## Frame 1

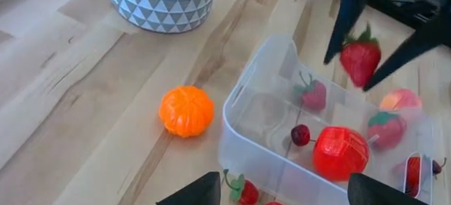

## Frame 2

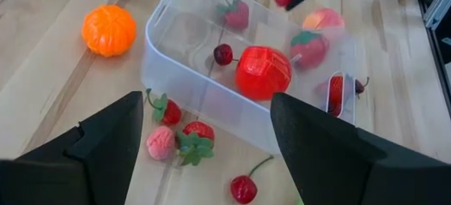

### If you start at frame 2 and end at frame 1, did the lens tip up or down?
Up.

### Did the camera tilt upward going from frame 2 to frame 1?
Yes.

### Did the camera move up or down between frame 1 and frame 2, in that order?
Down.

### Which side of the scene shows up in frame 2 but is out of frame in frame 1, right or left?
Right.

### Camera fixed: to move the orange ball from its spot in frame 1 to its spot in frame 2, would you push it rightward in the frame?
No.

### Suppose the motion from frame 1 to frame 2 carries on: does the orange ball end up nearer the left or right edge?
Left.

